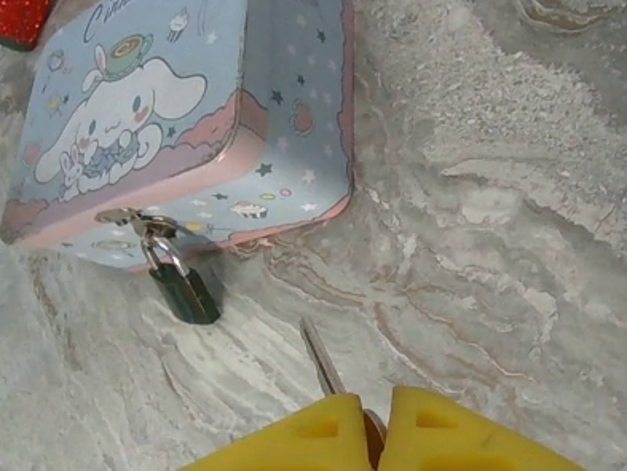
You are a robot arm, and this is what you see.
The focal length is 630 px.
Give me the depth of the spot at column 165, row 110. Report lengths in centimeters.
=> 26.1 cm
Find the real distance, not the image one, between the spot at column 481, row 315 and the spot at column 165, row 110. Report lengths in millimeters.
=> 151 mm
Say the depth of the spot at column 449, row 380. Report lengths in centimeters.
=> 22.6 cm
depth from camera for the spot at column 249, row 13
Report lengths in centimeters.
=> 24.4 cm
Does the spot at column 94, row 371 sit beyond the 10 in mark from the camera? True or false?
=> true
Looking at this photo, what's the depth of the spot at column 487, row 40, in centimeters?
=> 25.6 cm
